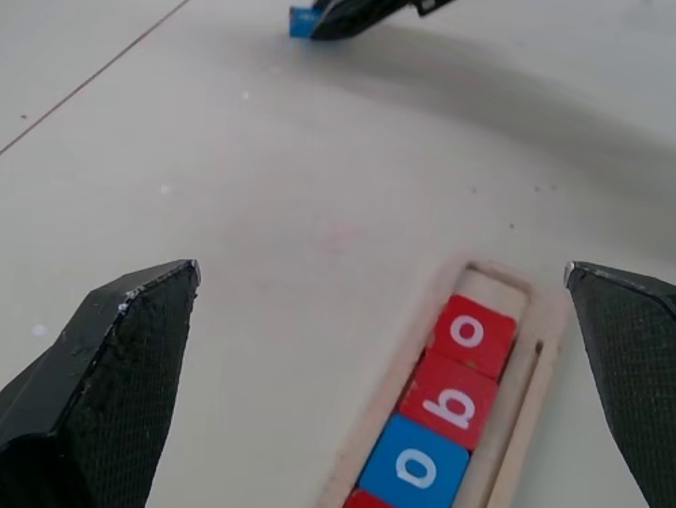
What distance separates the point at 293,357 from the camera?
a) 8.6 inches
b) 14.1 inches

a)

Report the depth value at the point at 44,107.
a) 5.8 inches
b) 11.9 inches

b)

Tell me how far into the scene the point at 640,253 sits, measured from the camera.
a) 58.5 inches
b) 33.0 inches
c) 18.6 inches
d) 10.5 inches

d)

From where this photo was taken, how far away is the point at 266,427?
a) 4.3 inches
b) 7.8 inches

b)

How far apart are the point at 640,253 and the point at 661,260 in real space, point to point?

0.4 inches

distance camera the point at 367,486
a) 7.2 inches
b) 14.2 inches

a)

